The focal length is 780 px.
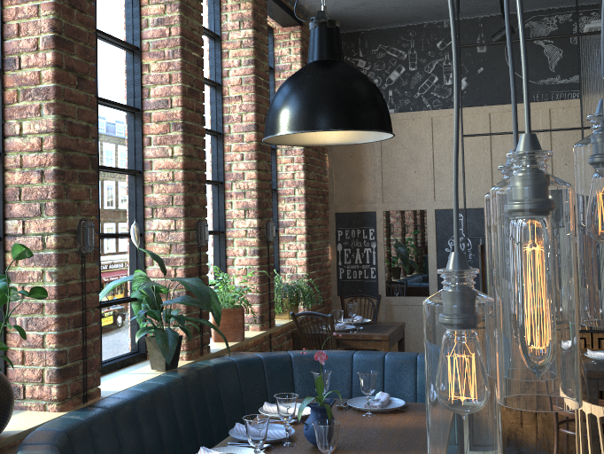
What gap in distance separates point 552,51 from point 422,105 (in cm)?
115

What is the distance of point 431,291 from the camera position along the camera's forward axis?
7012 mm

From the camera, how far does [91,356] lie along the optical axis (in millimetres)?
3211

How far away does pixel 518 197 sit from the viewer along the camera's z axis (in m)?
0.77

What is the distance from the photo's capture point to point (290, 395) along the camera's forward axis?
3.15 m

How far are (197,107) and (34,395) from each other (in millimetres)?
1945

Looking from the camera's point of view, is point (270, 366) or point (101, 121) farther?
point (270, 366)

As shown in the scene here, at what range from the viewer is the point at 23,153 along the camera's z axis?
3040mm

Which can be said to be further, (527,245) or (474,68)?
(474,68)

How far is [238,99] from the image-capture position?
211 inches

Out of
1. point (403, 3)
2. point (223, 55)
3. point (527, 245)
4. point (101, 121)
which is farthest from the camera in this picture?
point (403, 3)

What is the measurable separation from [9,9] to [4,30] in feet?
0.29

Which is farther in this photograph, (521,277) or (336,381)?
(336,381)

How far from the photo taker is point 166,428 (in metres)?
3.40

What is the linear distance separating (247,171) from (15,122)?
245 cm

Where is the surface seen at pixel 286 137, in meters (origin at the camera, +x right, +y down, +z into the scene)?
(-0.07, -0.38, 3.33)

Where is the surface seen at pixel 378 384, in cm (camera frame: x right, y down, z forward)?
(40, 83, 422)

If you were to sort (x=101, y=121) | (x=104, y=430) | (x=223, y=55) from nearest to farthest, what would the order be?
1. (x=104, y=430)
2. (x=101, y=121)
3. (x=223, y=55)

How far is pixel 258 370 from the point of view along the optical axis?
166 inches

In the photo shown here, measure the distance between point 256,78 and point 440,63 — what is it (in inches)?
90.5

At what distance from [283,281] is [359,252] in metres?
0.95

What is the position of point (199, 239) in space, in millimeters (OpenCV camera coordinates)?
(-563, 71, 4267)

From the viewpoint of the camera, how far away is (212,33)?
17.3 ft
